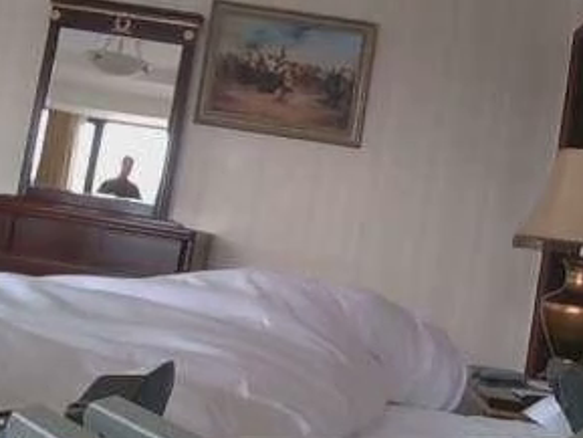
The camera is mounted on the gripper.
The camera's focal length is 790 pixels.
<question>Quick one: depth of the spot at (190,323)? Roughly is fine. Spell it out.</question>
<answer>one hundred five centimetres</answer>
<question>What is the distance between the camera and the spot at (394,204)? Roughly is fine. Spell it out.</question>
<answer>three hundred seventy-four centimetres</answer>
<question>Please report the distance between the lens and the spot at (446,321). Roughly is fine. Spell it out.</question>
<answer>three hundred seventy-one centimetres</answer>
